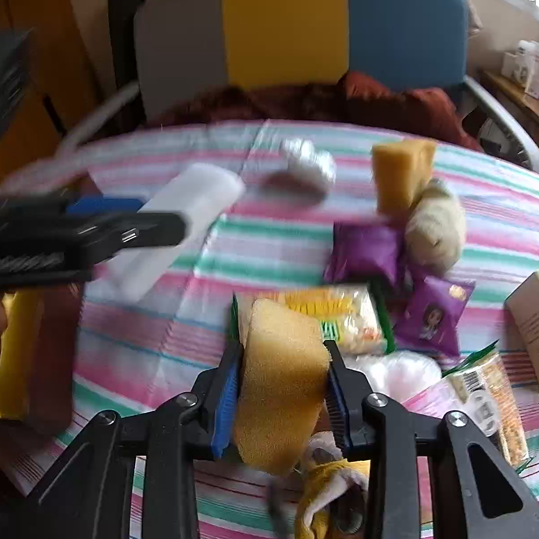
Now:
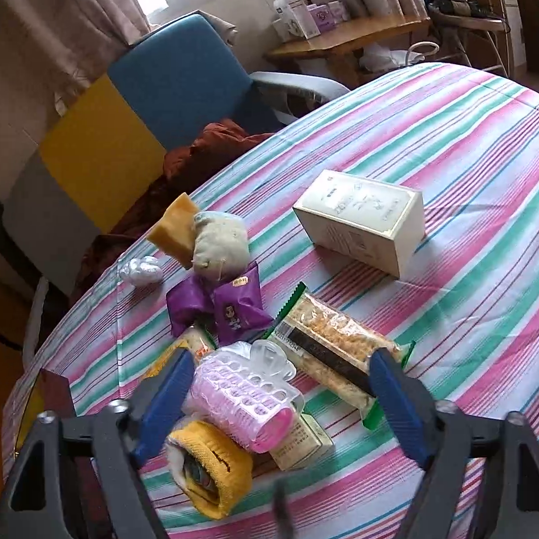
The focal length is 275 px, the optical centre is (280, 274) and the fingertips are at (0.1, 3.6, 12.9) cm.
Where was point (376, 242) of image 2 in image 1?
out of view
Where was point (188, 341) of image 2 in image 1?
[354, 303]
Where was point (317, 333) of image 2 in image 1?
[495, 405]
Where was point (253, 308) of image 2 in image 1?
[455, 332]
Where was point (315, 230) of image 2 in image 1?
[528, 302]
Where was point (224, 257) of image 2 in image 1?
[453, 251]
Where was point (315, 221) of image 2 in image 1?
out of view
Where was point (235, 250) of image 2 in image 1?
[458, 249]
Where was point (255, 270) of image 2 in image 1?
[469, 291]
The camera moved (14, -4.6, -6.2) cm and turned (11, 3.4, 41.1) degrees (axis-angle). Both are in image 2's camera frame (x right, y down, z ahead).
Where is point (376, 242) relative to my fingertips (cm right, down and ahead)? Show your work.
Same point in image 1: out of view, so can't triangulate
Depth by eye ≈ 18.4 cm
Right of the camera ≈ 6.7 cm
Down from the camera ≈ -2.3 cm
Offset = (right, down, depth) − fingertips = (6.7, -2.3, 18.4) − (0.1, 3.6, 12.9) = (6.6, -5.9, 5.5) cm
Between the fingers? no
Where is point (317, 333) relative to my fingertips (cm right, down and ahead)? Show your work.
Same point in image 1: (495, 405)
Lens distortion: too large to triangulate
Depth by eye ≈ 18.8 cm
Right of the camera ≈ 2.5 cm
Down from the camera ≈ 4.2 cm
Offset = (right, down, depth) − fingertips = (2.5, 4.2, 18.8) − (0.1, 3.6, 12.9) = (2.4, 0.6, 5.9) cm
Between the fingers? no
